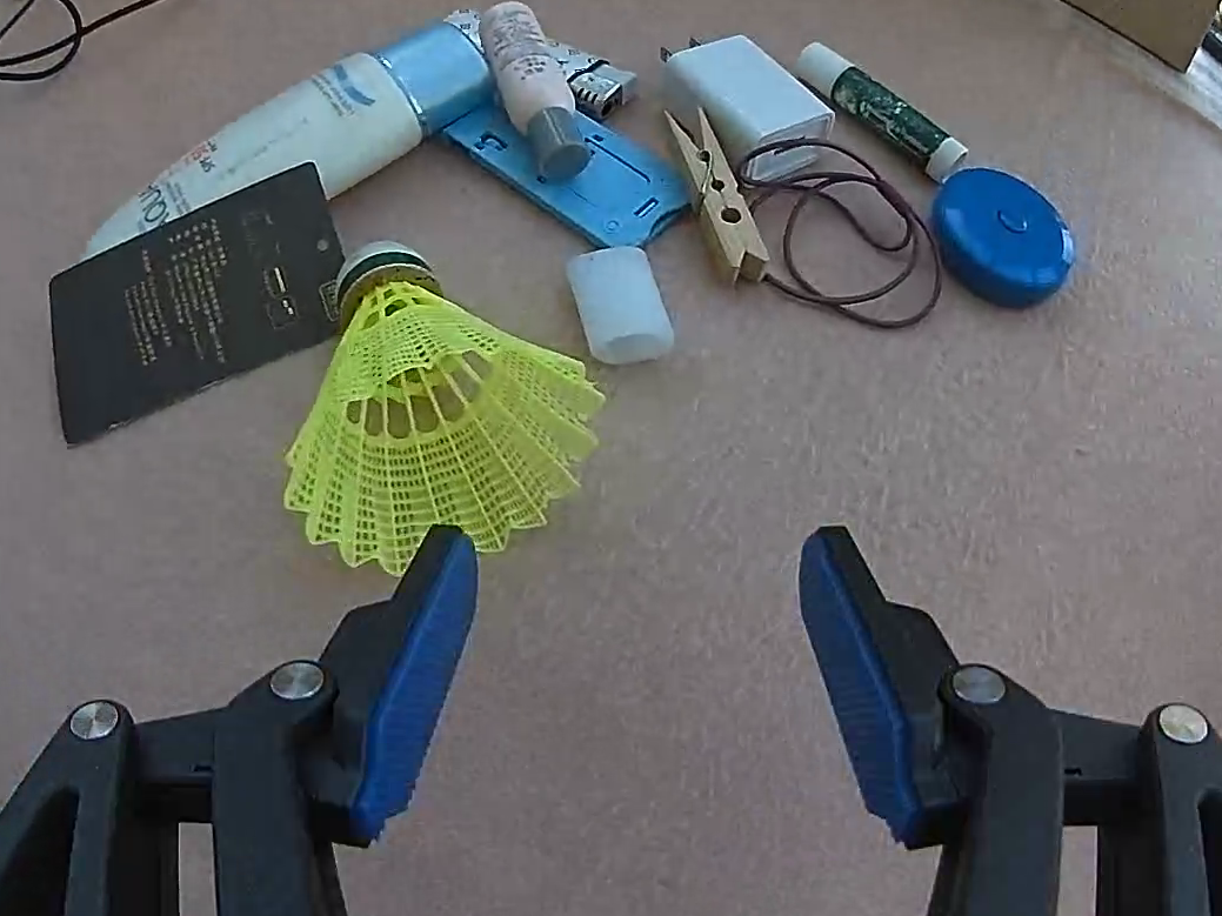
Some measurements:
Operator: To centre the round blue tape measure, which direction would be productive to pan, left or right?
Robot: Right
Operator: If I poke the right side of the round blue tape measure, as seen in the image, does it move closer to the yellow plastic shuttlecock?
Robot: Yes
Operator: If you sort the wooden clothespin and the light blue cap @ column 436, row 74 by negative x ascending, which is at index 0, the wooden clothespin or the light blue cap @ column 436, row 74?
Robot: The wooden clothespin
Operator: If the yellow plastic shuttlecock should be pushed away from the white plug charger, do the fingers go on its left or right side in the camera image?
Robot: Right
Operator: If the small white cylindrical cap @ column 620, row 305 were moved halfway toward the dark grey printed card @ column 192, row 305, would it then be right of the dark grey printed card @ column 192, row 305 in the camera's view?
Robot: Yes
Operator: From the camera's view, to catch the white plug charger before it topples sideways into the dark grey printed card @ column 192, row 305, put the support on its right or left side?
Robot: Left
